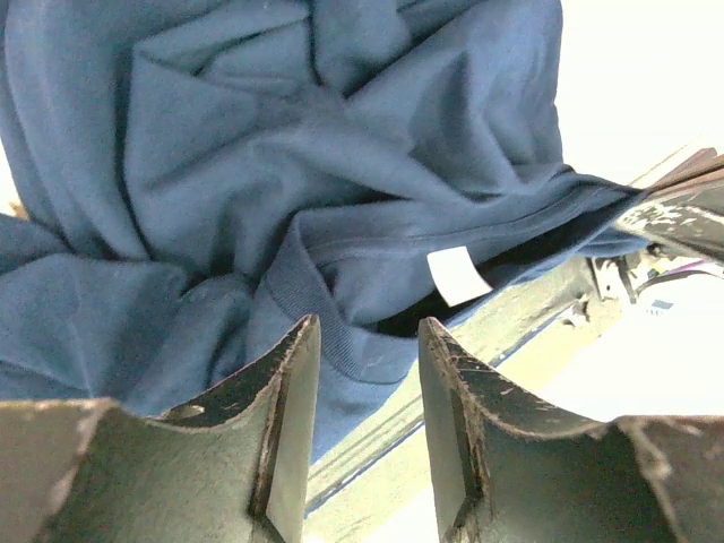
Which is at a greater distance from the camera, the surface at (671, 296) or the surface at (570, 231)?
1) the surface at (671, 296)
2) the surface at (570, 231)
1) the surface at (671, 296)
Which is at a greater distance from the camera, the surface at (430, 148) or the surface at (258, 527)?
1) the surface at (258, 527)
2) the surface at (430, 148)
2) the surface at (430, 148)
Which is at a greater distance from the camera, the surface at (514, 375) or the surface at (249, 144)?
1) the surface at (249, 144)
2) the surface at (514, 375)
2) the surface at (514, 375)
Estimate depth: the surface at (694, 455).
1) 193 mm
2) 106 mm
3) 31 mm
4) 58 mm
3) 31 mm
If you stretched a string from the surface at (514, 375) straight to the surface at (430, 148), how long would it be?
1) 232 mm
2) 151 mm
1) 232 mm
